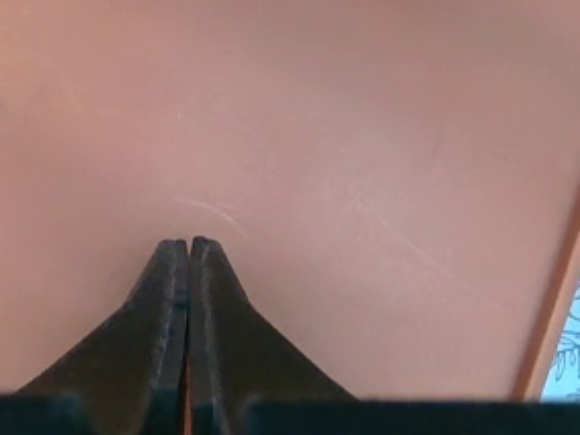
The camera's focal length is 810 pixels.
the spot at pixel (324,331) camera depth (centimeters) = 15.6
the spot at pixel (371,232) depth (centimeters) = 15.8
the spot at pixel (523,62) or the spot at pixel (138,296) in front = spot at pixel (138,296)
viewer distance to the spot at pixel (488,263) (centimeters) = 16.0
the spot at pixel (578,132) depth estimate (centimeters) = 16.2
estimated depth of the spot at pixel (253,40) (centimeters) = 15.6
